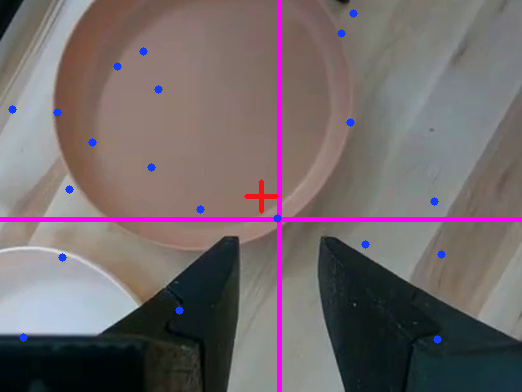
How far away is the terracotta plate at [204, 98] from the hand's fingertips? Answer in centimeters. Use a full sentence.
The separation between the fingertips and the terracotta plate at [204, 98] measures 18.1 centimeters.
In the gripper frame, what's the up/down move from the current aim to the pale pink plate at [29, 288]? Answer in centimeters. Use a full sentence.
The gripper's vertical error to the pale pink plate at [29, 288], expressed in its own frame, is 10.5 centimeters down.
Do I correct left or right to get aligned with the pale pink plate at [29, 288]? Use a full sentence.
For alignment with the pale pink plate at [29, 288], the direction of travel is left.
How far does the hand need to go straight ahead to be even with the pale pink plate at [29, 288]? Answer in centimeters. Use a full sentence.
The along-axis distance from the fingertips to the pale pink plate at [29, 288] works out to 13.8 centimeters.
